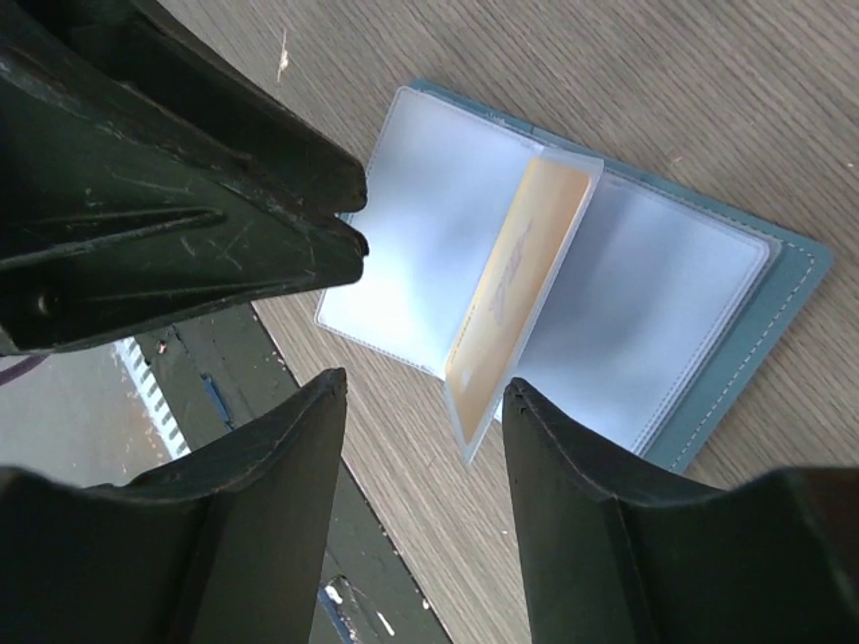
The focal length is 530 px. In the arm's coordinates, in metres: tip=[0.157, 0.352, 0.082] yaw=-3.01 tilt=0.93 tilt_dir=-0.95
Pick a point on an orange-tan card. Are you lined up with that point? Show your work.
Orange-tan card: at (553, 195)
Spot straight below the gripper: (466, 371)
Error right in the image ≈ 0.029 m
Error up in the image ≈ 0.054 m
Image right, in the arm's axes = (cos(yaw), sin(yaw)) = (cos(-3.01), sin(-3.01)) = (-0.991, -0.131)
Image up, in the arm's axes = (-sin(yaw), cos(yaw)) = (0.131, -0.991)
Move = error right · image right + error up · image up = 0.029 · (-0.991, -0.131) + 0.054 · (0.131, -0.991) = (-0.022, -0.057) m
Goal = tip + move = (0.157, 0.352) + (-0.022, -0.057) = (0.135, 0.295) m
Length of the move = √((-0.022)² + (-0.057)²) = 0.061 m
Lined up (within 0.02 m)? 0.061 ≥ 0.02, so no
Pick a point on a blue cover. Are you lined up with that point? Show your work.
Blue cover: at (803, 260)
Spot straight below the gripper: (466, 371)
Error right in the image ≈ 0.091 m
Error up in the image ≈ 0.035 m
Image right, in the arm's axes = (cos(yaw), sin(yaw)) = (cos(-3.01), sin(-3.01)) = (-0.991, -0.131)
Image up, in the arm's axes = (-sin(yaw), cos(yaw)) = (0.131, -0.991)
Move = error right · image right + error up · image up = 0.091 · (-0.991, -0.131) + 0.035 · (0.131, -0.991) = (-0.086, -0.047) m
Goal = tip + move = (0.157, 0.352) + (-0.086, -0.047) = (0.071, 0.305) m
Length of the move = √((-0.086)² + (-0.047)²) = 0.098 m
Lined up (within 0.02 m)? 0.098 ≥ 0.02, so no
